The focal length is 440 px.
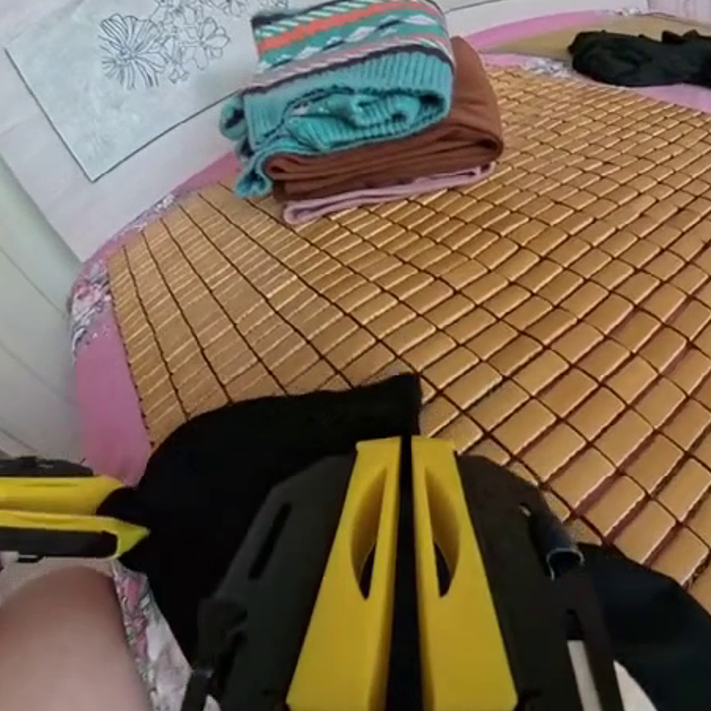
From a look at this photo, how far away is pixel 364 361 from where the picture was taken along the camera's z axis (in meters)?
0.33

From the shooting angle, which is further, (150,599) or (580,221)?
(580,221)

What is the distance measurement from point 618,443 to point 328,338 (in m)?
0.23

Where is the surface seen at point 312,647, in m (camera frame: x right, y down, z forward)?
(-0.008, 0.045, 0.060)

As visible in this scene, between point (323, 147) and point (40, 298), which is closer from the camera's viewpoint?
point (323, 147)

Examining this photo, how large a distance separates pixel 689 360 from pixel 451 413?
0.17 metres

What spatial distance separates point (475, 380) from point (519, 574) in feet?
0.74

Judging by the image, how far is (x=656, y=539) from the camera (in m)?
0.18

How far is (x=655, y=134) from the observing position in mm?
458

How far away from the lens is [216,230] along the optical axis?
0.59m

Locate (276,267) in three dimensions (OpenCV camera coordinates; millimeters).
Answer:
(-84, -94, 469)

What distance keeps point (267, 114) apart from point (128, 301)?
0.976ft

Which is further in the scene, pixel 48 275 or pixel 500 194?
pixel 48 275

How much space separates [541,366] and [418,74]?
31.3 cm

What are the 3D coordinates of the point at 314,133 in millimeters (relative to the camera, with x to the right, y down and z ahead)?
(-44, -225, 426)

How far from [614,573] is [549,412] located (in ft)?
0.35

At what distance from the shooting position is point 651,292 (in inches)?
11.50

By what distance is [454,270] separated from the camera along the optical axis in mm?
372

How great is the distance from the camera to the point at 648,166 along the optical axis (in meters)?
0.41

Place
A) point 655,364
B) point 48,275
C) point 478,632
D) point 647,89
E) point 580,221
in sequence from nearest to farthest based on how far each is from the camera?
point 478,632 → point 655,364 → point 580,221 → point 647,89 → point 48,275

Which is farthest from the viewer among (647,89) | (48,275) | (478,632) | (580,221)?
(48,275)

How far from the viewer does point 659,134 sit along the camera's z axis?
0.46m

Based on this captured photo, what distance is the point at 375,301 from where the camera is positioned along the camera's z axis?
373 mm
